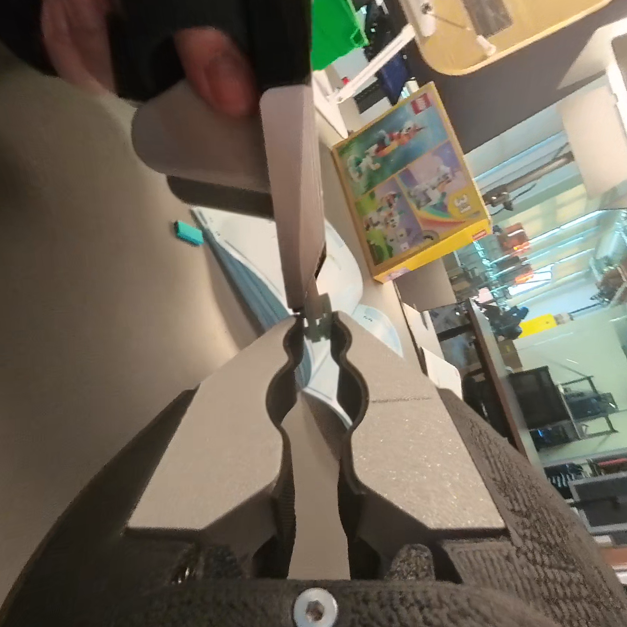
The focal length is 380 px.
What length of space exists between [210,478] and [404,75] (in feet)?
6.552

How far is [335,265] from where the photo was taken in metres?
0.328

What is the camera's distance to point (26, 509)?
0.101 metres

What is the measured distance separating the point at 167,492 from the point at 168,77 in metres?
0.124

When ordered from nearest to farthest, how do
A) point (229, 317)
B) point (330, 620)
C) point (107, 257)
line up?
point (330, 620), point (107, 257), point (229, 317)

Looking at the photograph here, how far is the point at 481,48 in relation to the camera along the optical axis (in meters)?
0.486

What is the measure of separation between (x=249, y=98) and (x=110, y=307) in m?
0.093

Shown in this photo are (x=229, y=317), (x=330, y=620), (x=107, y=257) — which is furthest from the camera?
(x=229, y=317)

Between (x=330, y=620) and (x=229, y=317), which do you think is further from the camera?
(x=229, y=317)

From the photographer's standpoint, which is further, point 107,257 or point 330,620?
point 107,257

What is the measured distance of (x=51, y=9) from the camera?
133 millimetres

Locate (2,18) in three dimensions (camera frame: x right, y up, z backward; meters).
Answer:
(-0.107, 0.099, -0.142)

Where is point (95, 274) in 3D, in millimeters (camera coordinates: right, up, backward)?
(-87, 14, -153)

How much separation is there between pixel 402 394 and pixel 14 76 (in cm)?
19.4

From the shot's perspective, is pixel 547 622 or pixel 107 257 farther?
pixel 107 257

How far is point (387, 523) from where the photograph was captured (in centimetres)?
6.4

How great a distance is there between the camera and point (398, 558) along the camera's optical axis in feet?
0.182

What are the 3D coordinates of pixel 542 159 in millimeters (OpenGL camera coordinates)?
(2901, 1890, -4976)

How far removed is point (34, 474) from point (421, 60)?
6.613 feet

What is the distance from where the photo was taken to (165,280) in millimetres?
183

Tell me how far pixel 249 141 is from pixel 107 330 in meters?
0.087

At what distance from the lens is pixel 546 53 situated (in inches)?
70.33

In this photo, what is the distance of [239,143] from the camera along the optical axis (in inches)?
4.89
